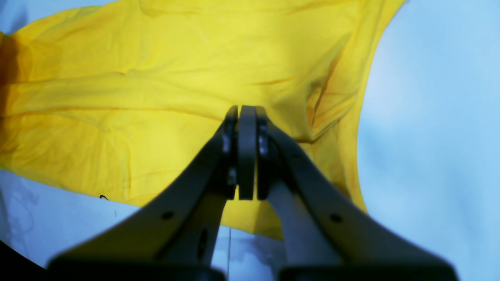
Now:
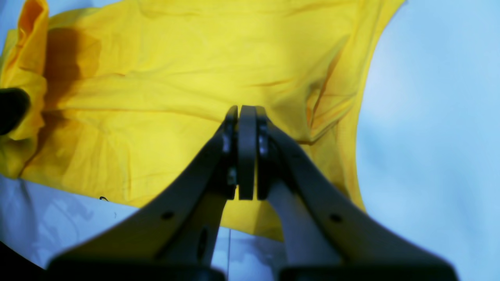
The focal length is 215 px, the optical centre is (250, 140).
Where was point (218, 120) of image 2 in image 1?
[218, 119]
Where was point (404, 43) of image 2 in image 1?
[405, 42]
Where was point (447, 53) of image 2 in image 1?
[449, 52]
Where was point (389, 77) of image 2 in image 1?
[390, 76]
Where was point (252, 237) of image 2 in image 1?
[252, 236]
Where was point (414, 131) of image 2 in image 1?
[415, 131]
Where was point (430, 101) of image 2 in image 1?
[432, 100]
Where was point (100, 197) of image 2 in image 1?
[100, 196]
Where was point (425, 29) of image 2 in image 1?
[427, 28]
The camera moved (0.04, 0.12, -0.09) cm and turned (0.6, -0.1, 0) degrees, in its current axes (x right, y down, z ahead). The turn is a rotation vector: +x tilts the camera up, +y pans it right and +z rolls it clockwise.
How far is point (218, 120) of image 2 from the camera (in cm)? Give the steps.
Match in image 1: (218, 119)
Lens distortion: small
With the camera's turn undone = (218, 119) rotated by (-0.6, 0.1, 0) degrees = (218, 121)
Shift in y = 121 - 120 = 1 px, too small to triangulate
Depth ≈ 21.4 cm
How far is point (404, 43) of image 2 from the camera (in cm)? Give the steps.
Match in image 1: (405, 42)
Lens distortion: small
With the camera's turn undone = (405, 42) rotated by (-0.6, 0.1, 0) degrees = (405, 45)
Shift in y = 45 - 43 = 2 px, too small to triangulate
Depth ≈ 16.8 cm
